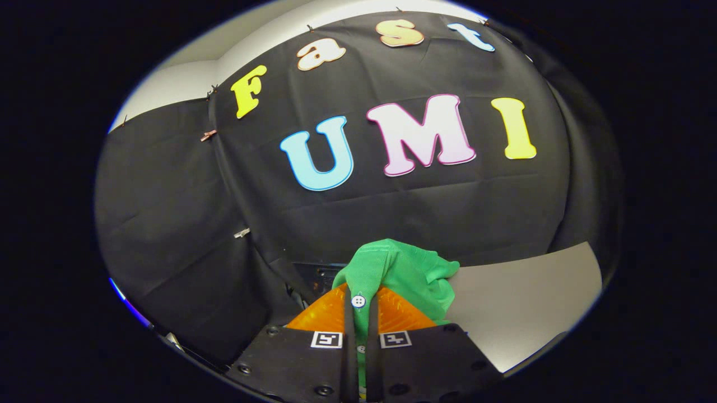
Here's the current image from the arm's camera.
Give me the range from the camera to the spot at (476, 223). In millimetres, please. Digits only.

668

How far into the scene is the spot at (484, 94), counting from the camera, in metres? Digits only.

0.44

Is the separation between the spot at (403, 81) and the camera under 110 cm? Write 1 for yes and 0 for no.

1

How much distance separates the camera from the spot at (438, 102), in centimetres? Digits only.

52

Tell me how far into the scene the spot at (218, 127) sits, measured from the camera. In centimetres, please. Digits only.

76

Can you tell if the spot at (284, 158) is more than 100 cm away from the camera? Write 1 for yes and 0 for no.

0

